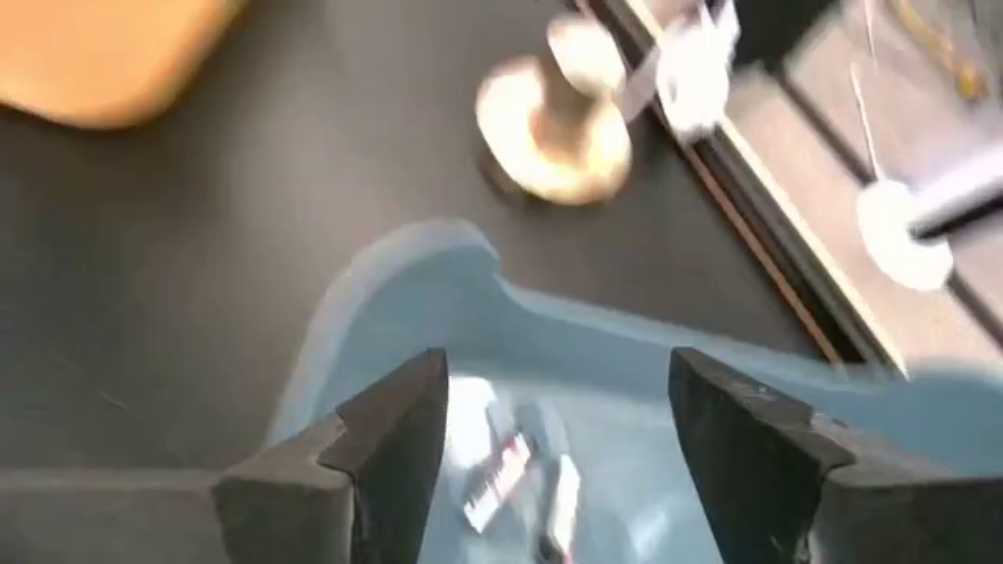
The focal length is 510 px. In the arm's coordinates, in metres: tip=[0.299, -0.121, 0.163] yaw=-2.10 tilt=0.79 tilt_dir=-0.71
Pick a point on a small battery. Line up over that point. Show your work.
Small battery: at (510, 469)
Going straight down, the gripper lands at: (463, 451)
Error right in the image: about 0.026 m
Error up in the image: about -0.008 m
Image right, in the arm's axes = (cos(yaw), sin(yaw)) = (cos(-2.10), sin(-2.10)) = (-0.505, -0.863)
Image up, in the arm's axes = (-sin(yaw), cos(yaw)) = (0.863, -0.505)
Move = error right * image right + error up * image up = 0.026 * (-0.505, -0.863) + (-0.008) * (0.863, -0.505) = (-0.020, -0.018) m
Goal = tip + move = (0.299, -0.121) + (-0.020, -0.018) = (0.279, -0.139) m
Distance to move = sqrt((-0.020)^2 + (-0.018)^2) = 0.027 m
Lined up to begin with (within 0.02 m)? 0.027 >= 0.02, so no
